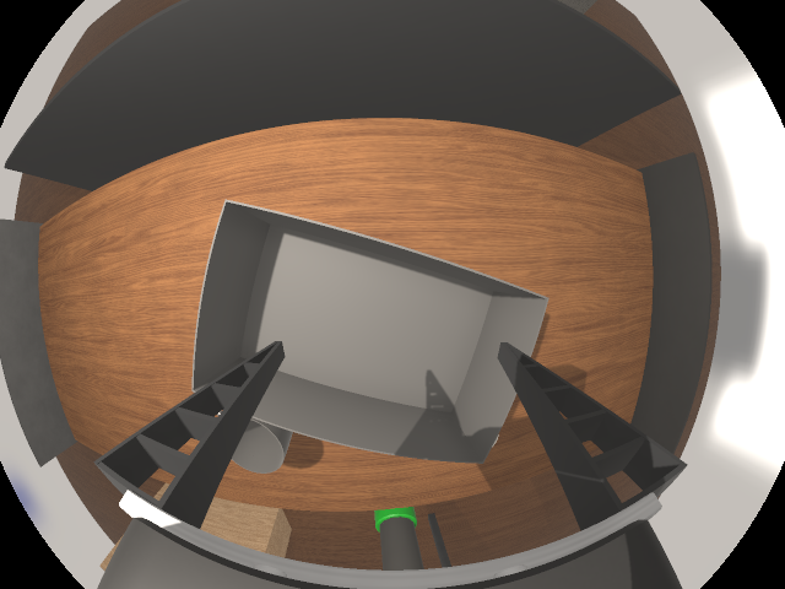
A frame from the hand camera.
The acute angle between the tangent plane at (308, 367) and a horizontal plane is 0 degrees.
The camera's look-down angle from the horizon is 83 degrees.
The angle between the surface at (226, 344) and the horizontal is 90 degrees.
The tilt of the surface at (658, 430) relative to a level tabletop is 90 degrees.
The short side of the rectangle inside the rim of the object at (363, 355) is 0.22 m.
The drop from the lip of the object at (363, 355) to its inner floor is 0.14 m.
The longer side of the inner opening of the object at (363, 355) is 0.36 m.
